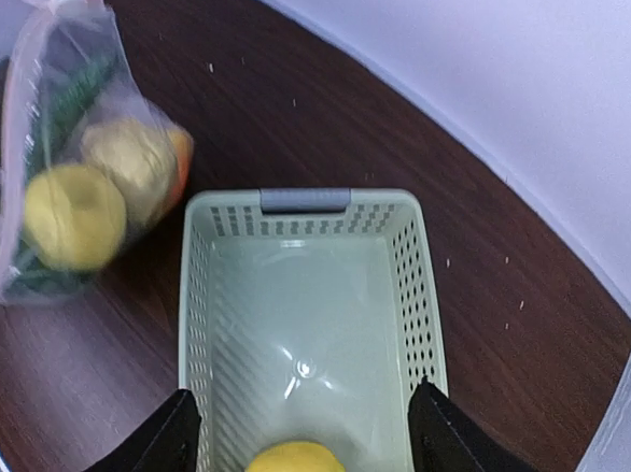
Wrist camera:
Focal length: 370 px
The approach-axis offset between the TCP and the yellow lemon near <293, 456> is 90 mm.
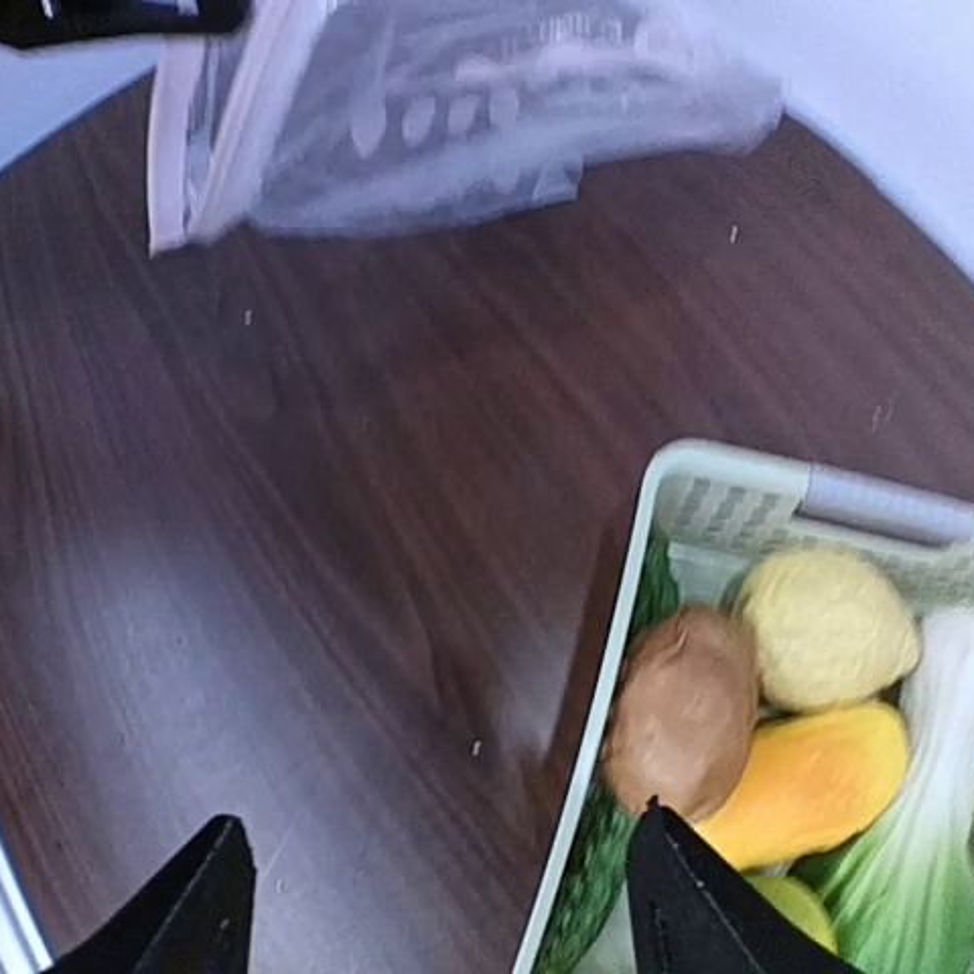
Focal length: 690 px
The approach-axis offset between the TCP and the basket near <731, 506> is 176 mm.
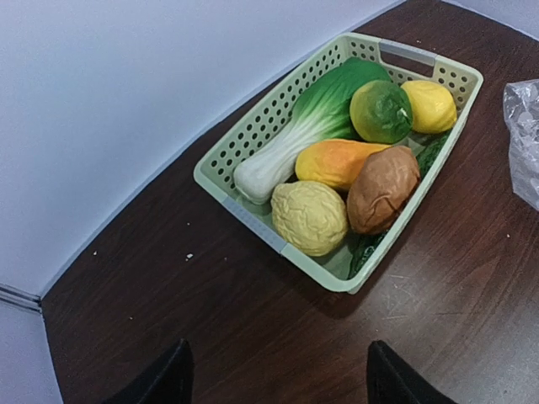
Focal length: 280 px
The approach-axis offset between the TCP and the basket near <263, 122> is 282 mm.
